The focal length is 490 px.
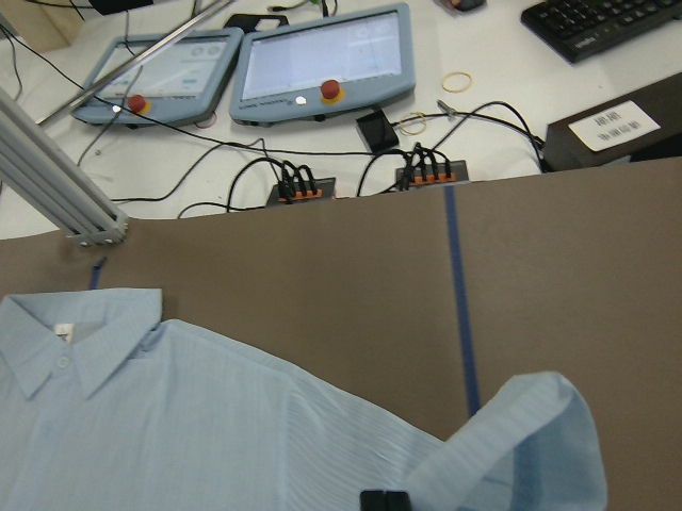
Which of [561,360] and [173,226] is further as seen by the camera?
[173,226]

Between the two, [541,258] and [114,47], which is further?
[114,47]

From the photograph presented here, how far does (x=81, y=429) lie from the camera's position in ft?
1.517

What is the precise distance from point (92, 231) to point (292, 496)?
1.204 feet

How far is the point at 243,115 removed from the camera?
30.35 inches

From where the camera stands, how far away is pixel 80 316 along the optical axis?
1.749 ft

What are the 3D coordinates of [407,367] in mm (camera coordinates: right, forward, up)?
(56, 425, -98)

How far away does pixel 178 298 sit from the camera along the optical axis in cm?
51.8

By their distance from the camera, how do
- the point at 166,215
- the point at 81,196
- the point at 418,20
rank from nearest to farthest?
the point at 81,196 < the point at 166,215 < the point at 418,20

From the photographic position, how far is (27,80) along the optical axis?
1031 mm

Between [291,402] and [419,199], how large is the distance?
242mm

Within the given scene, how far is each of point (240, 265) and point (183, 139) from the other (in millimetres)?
391

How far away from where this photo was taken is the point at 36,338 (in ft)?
1.741

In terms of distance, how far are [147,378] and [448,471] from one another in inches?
14.74

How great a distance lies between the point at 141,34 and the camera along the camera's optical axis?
101.1cm

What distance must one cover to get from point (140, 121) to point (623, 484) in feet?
2.697

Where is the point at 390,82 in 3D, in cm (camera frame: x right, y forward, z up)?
(7.2, 73.2, 25.5)

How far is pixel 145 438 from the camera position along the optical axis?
444mm

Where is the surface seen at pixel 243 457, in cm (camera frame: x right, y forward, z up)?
(-8.3, 41.5, -17.1)

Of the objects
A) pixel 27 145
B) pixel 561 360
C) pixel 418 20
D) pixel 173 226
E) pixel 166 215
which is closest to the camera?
pixel 561 360

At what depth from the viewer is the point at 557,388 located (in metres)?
0.199

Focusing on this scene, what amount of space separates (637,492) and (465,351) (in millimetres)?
153

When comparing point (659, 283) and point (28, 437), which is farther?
point (28, 437)
